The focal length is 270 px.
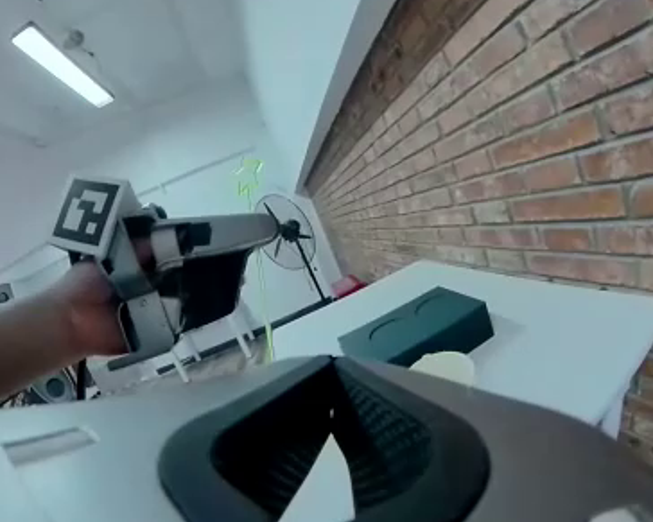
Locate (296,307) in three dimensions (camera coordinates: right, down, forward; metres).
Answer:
(-0.352, 0.559, 3.220)

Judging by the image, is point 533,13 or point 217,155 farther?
point 217,155

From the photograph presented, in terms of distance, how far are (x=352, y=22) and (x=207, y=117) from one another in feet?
10.01

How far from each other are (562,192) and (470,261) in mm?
362

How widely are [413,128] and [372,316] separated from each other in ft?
1.75

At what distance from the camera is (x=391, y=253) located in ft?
4.22

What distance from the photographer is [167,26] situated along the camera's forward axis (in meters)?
1.65

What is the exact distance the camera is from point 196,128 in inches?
111.33

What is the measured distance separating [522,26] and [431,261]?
756 mm

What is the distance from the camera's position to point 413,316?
0.48m

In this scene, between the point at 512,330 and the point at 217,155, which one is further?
the point at 217,155

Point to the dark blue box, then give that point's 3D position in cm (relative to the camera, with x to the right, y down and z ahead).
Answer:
[418,323], at (15.6, 10.9, 44.6)

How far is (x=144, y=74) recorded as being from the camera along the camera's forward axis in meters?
2.13

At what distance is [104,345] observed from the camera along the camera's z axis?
0.598 ft

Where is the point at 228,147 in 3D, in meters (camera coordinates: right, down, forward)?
(-1.169, -1.312, 2.915)

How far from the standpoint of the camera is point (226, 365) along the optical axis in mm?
2884

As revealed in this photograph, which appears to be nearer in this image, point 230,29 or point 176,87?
point 230,29

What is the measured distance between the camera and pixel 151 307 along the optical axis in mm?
189
